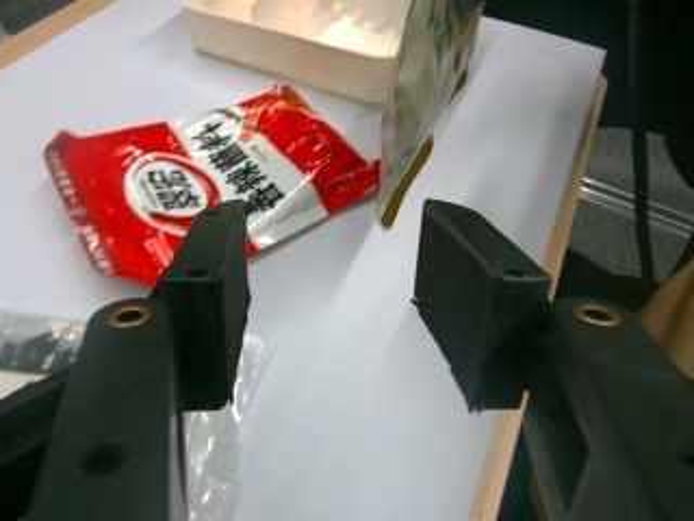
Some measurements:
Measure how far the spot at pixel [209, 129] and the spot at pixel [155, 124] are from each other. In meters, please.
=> 0.044 m
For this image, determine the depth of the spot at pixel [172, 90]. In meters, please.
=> 0.418 m
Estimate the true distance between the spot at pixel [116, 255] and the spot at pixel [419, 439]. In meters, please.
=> 0.208 m
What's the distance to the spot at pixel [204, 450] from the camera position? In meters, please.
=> 0.234 m
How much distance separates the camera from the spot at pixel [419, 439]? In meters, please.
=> 0.255 m
